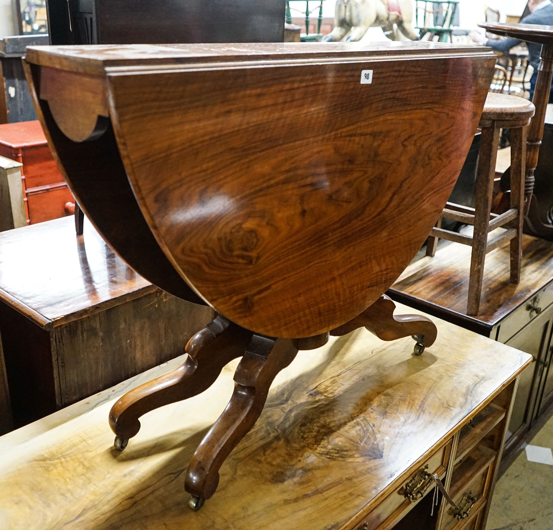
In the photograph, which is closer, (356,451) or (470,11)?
(356,451)

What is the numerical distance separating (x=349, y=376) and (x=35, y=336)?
2.44 feet

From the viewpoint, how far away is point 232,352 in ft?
3.70

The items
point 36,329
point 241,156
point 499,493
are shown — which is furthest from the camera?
point 499,493

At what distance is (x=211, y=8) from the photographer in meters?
1.64

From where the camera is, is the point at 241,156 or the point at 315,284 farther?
the point at 315,284

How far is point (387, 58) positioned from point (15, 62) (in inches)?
104

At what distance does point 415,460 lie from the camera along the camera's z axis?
1093mm

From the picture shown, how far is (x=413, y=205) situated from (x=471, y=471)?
744 mm

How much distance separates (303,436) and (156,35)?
109 cm

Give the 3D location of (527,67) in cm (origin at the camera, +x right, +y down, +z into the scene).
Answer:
(247, -194, 567)

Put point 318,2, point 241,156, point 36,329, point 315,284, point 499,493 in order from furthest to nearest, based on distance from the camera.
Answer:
1. point 318,2
2. point 499,493
3. point 36,329
4. point 315,284
5. point 241,156

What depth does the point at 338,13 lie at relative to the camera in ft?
12.3

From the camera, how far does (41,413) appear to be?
1.43 m

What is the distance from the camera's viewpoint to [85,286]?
1427 millimetres

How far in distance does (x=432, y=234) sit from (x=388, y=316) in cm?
73

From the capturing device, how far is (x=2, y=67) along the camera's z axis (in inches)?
115

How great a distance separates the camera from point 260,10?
1.78 meters

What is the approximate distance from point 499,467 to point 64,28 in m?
1.86

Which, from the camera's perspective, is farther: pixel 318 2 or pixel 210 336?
pixel 318 2

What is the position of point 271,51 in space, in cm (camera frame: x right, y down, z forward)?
(-1, -30, 82)

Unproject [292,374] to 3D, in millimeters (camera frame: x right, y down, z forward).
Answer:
(38, 260, 1369)

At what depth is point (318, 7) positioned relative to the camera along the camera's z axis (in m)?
3.70
